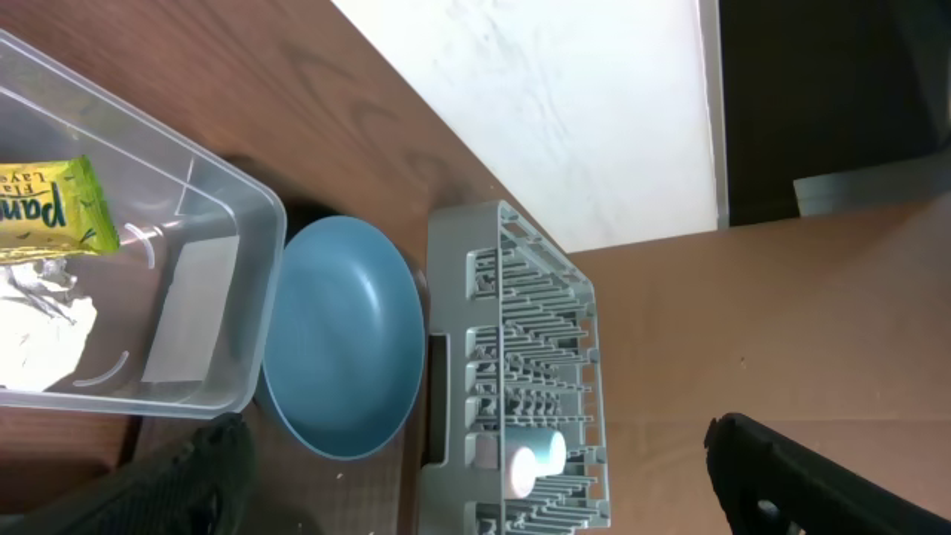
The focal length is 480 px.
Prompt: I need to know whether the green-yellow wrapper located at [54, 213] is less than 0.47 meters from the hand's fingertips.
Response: yes

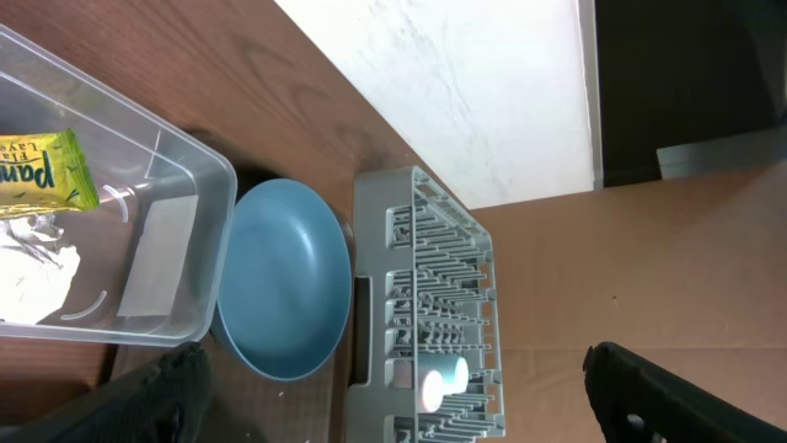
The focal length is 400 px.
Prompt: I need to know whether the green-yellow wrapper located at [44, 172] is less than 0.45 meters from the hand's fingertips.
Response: yes

